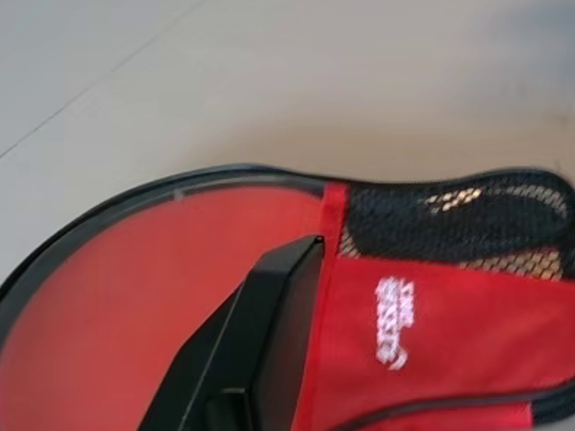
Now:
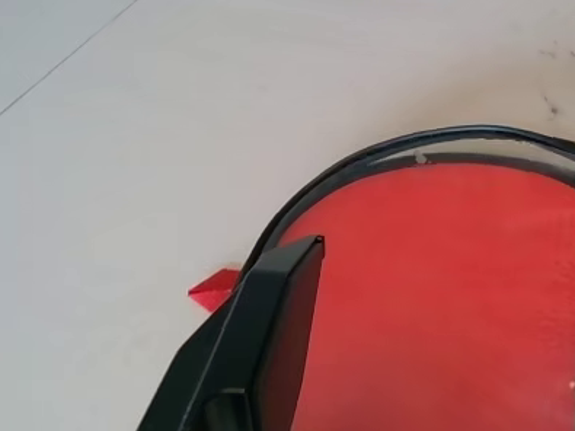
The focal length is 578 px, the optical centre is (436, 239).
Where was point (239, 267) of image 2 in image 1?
hidden
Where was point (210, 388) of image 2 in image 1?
on the gripper
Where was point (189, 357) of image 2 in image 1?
on the gripper
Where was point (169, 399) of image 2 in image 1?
on the gripper
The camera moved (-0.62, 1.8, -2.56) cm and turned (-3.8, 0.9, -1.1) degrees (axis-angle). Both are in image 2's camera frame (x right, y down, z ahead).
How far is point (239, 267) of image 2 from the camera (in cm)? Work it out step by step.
Match in image 1: hidden, so can't triangulate
Estimated depth ≈ 29.1 cm
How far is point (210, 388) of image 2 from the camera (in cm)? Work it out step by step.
Match in image 1: it moves with the camera, so can't triangulate
Estimated depth ≈ 7.8 cm
